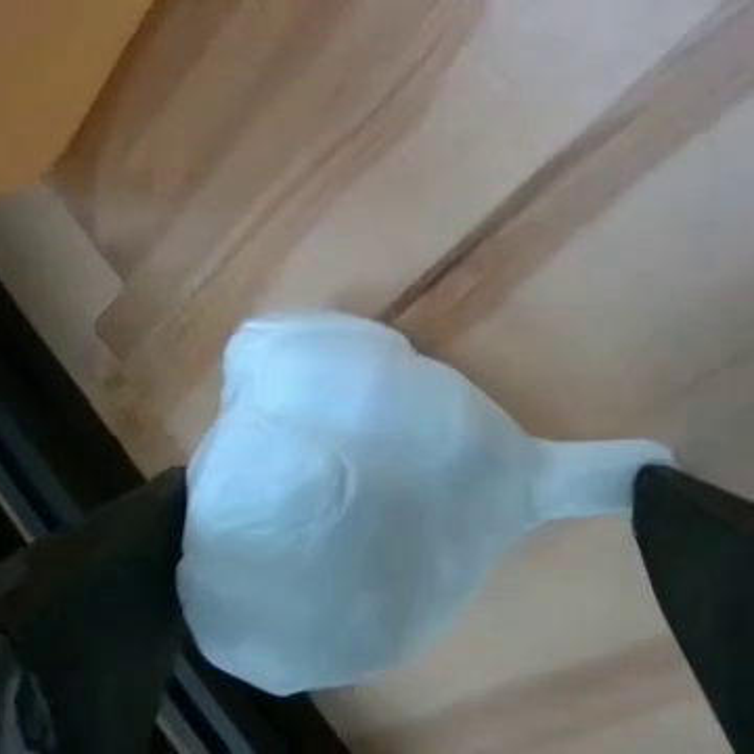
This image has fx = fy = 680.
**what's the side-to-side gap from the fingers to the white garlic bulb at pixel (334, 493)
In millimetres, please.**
left by 13

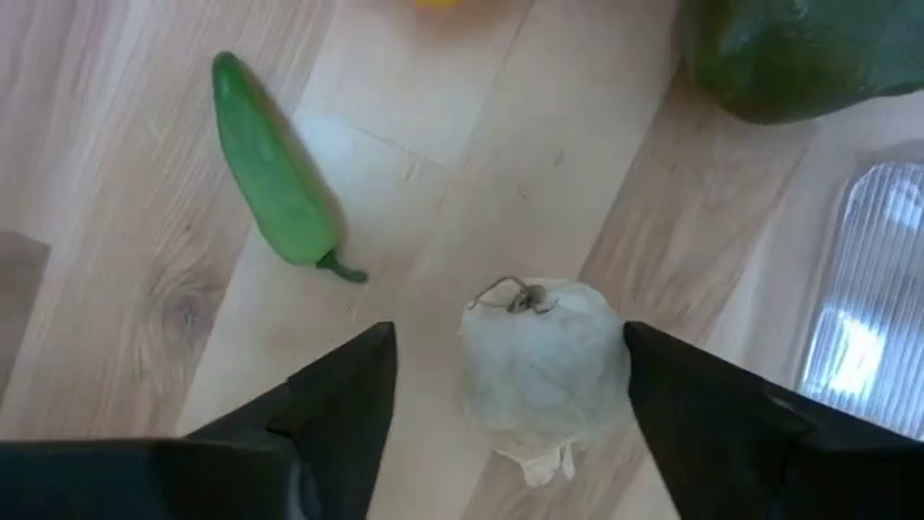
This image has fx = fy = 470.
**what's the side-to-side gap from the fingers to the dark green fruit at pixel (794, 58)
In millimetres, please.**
right by 53

